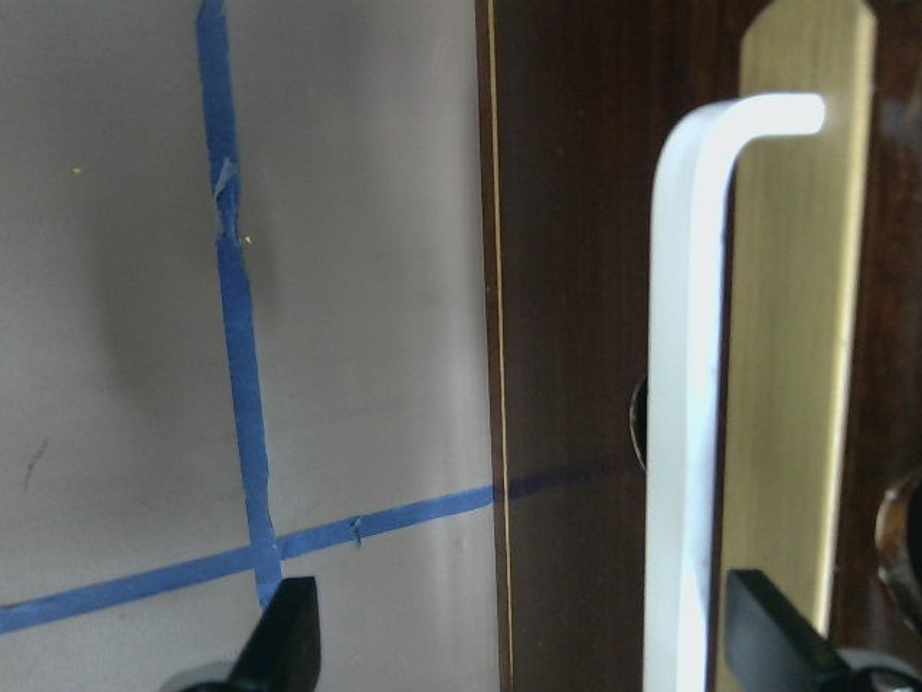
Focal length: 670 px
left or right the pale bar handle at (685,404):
right
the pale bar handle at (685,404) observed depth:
5.2 inches
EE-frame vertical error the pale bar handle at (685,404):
up by 1.9 inches
